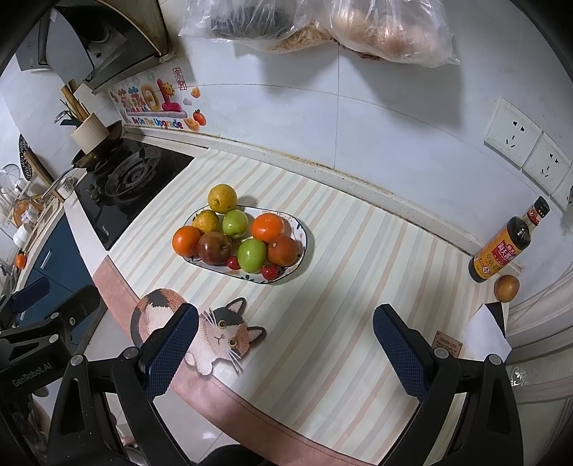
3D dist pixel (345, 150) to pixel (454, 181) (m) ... 0.23
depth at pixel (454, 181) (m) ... 0.31
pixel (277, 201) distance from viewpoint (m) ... 0.51
